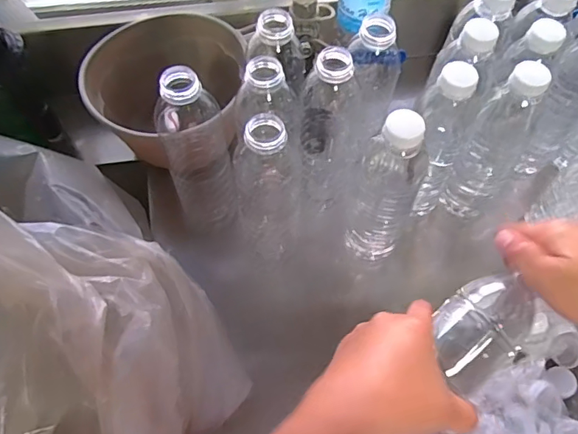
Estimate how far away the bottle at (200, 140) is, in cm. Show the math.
Edges: (171, 66), (223, 231)
Actual span ≈ 17.7 cm
Span in the image = sqrt((223 - 171)^2 + (231 - 66)^2) = 173 px
Focal length ≈ 480 px
Depth = focal length * actual span / span in the image = 480 * 17.7 / 173 = 49.1 cm
